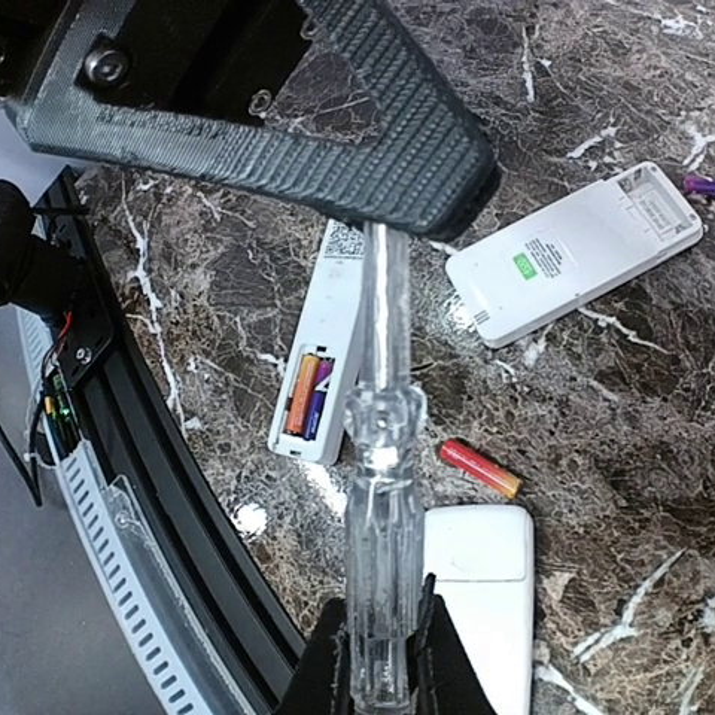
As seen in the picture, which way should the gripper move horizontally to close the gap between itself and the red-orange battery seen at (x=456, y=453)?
right
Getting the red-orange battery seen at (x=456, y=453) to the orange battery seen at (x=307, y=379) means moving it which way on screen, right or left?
left
